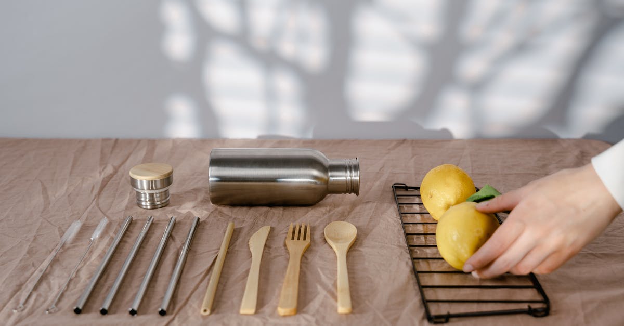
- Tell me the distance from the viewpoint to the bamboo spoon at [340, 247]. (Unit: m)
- 0.819 meters.
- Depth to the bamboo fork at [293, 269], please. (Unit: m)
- 0.775 meters.
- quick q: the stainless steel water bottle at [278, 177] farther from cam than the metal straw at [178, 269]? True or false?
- True.
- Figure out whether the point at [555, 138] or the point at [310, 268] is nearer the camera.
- The point at [310, 268].
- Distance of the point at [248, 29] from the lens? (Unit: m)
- 1.125 meters.
